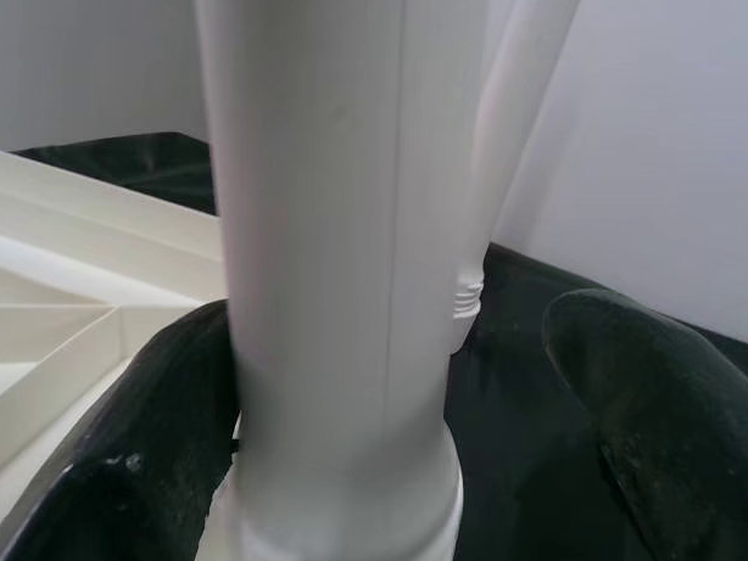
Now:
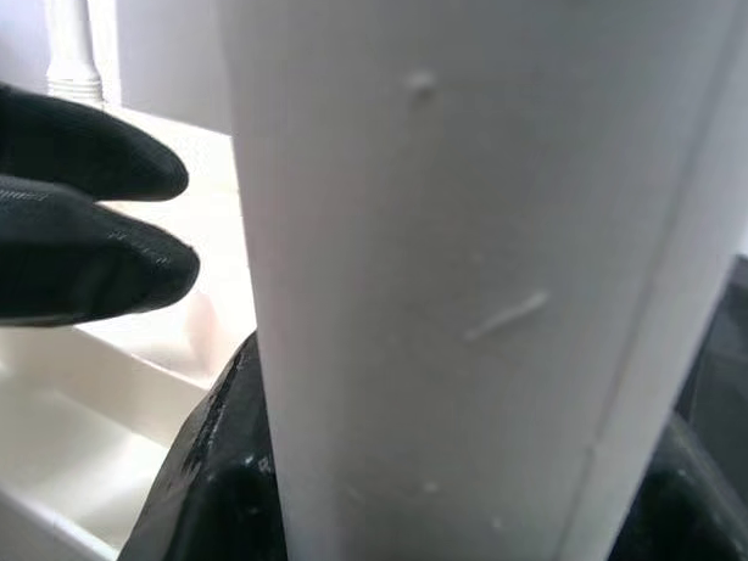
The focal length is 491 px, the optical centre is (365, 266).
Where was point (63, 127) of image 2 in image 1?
out of view
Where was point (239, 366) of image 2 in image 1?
on the gripper
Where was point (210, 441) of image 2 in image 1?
on the gripper
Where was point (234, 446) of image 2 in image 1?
on the gripper
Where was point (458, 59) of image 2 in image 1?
out of view
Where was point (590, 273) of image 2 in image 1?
out of view
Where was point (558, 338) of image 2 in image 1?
out of view
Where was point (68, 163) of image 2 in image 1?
out of view
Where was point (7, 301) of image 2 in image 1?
out of view
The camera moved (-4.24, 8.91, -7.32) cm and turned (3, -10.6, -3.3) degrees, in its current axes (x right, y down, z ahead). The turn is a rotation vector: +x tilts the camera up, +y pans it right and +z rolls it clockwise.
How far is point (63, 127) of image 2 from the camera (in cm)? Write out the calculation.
In image 1: out of view, so can't triangulate
Depth by eye ≈ 13.9 cm
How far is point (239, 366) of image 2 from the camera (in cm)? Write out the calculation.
In image 1: it moves with the camera, so can't triangulate
Depth by eye ≈ 7.0 cm
